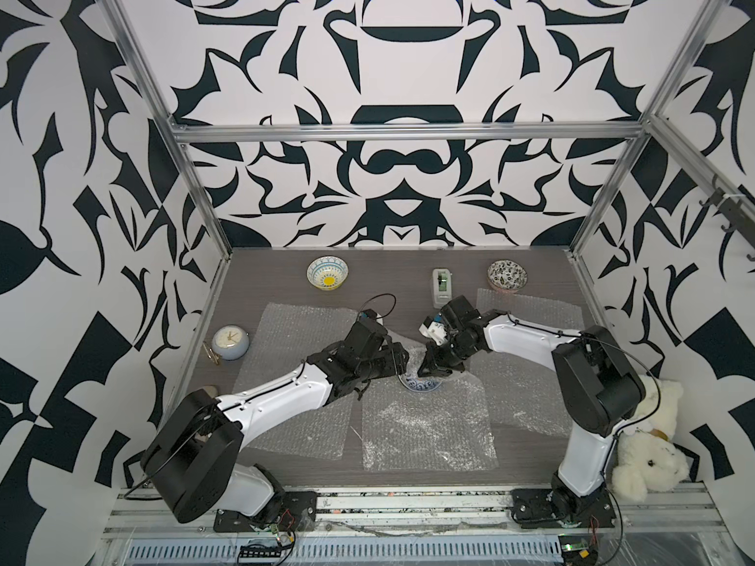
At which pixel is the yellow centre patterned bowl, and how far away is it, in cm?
(325, 272), 114.3 cm
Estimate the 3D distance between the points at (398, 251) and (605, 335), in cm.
78.8
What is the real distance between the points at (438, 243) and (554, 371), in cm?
77.9
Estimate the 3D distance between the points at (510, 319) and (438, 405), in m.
0.32
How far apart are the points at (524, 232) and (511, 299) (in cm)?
27.7
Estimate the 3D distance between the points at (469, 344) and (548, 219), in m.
0.67
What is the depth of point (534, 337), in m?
0.61
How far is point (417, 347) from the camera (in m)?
0.93
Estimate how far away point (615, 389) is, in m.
0.51
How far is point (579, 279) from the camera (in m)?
1.18
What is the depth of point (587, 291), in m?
1.17
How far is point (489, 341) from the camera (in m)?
0.69
